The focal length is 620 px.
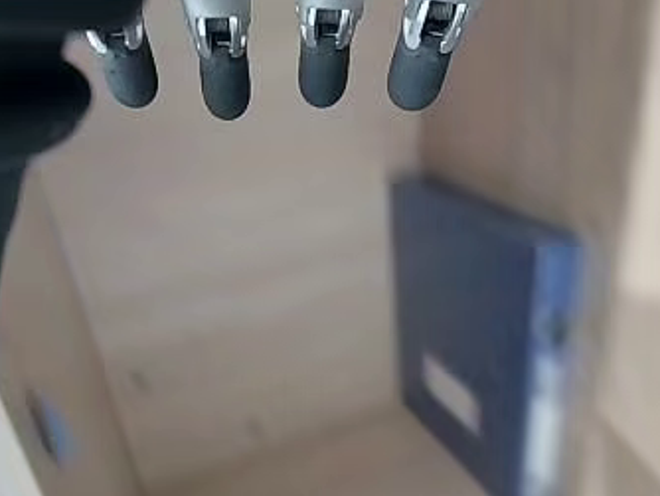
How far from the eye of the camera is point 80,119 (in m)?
0.066

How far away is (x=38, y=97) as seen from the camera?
2.26 inches

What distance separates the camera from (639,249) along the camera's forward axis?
49.3 centimetres

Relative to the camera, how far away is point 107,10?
0.201ft

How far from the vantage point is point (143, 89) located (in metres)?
0.172
